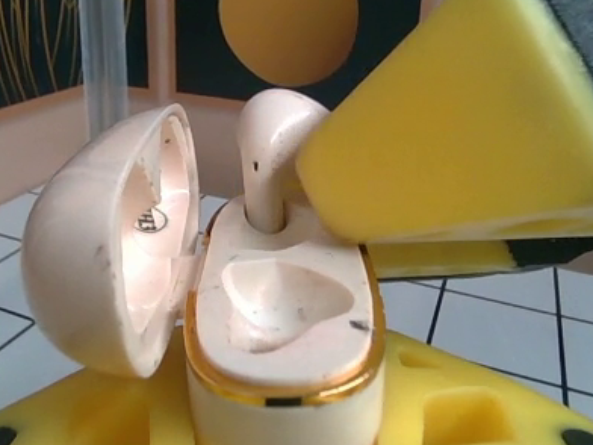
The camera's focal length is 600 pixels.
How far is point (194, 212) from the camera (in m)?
0.10
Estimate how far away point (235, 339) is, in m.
0.06
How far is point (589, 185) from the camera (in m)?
0.07
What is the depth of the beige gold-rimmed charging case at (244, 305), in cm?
6.9
